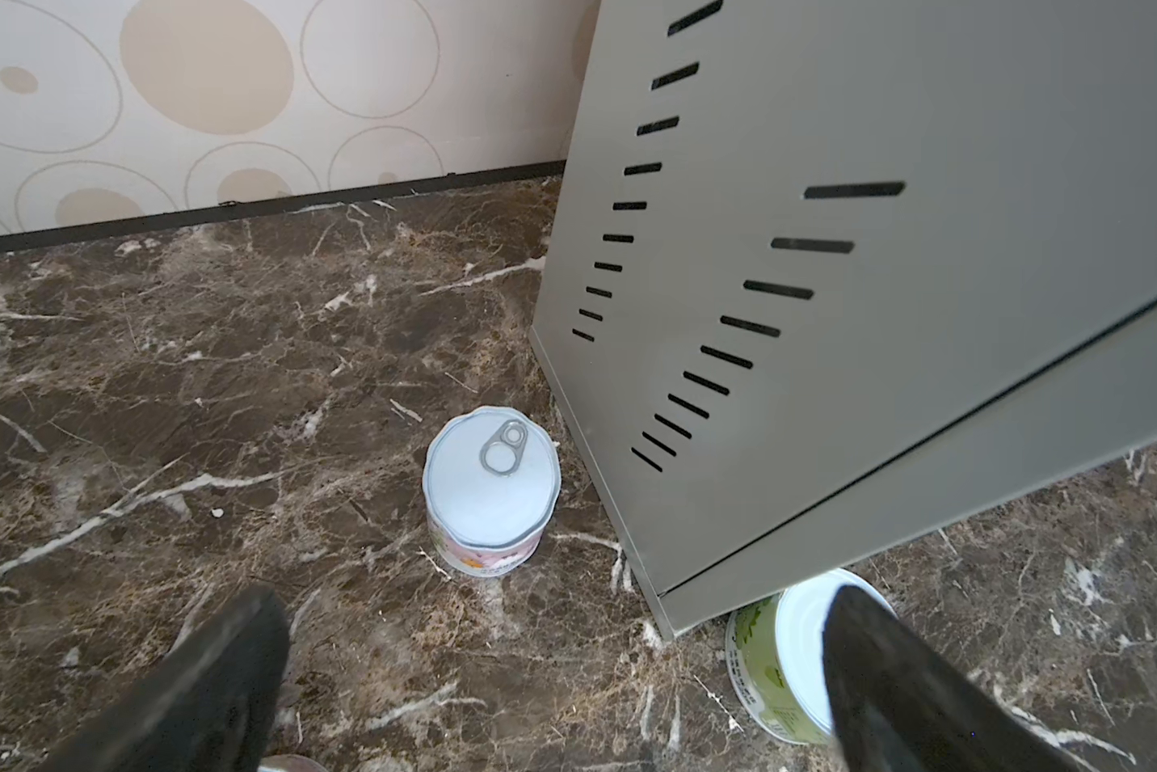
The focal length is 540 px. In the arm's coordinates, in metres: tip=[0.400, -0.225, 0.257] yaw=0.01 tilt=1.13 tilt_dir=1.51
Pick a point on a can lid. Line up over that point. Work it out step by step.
Can lid: at (491, 487)
Going straight down, the gripper lands at: (475, 715)
Offset right in the image ≈ -0.002 m
Offset up in the image ≈ 0.091 m
Image right, in the arm's axes = (cos(yaw), sin(yaw)) = (cos(0.01), sin(0.01)) = (1.000, 0.010)
Image up, in the arm's axes = (-sin(yaw), cos(yaw)) = (-0.010, 1.000)
Move = offset right · image right + offset up · image up = -0.002 · (1.000, 0.010) + 0.091 · (-0.010, 1.000) = (-0.003, 0.091) m
New position = tip + move = (0.400, -0.225) + (-0.003, 0.091) = (0.397, -0.134) m
Distance to move = √((-0.003)² + 0.091²) = 0.091 m
Lined up to begin with (within 0.02 m)? 0.091 ≥ 0.02, so no
